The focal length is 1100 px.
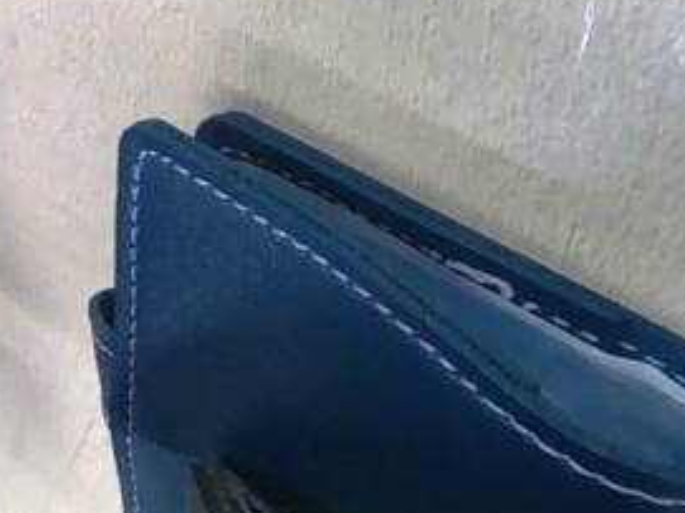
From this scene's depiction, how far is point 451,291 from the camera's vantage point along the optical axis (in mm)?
110

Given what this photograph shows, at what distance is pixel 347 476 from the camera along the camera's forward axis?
0.121 meters

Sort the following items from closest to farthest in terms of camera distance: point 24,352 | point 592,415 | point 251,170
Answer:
point 592,415 → point 251,170 → point 24,352

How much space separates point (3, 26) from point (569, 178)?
3.91 inches

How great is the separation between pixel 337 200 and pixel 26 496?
0.145 m

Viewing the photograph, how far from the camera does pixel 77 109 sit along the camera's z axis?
0.162m

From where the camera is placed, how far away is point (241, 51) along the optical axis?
0.438 ft

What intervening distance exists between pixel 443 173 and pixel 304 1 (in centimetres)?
2.5

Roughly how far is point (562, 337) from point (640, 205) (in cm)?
1.3

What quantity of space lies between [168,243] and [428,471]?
0.040 metres

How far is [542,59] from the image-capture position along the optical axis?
10.6cm

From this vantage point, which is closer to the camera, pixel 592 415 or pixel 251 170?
pixel 592 415

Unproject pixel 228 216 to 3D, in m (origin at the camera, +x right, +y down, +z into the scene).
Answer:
(-0.013, -0.004, 0.119)

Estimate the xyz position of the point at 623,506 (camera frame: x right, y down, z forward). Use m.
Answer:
(0.022, 0.021, 0.096)

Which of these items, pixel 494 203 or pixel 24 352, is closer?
pixel 494 203

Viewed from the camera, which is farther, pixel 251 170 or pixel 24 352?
pixel 24 352

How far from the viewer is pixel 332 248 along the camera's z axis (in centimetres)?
11.1

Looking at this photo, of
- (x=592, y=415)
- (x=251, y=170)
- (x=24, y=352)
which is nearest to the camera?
(x=592, y=415)

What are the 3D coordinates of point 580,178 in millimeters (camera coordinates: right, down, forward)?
(21, -7, 108)

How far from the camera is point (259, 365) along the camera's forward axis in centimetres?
12.4

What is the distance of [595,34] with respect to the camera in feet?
0.335

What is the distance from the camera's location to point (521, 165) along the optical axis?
112 millimetres
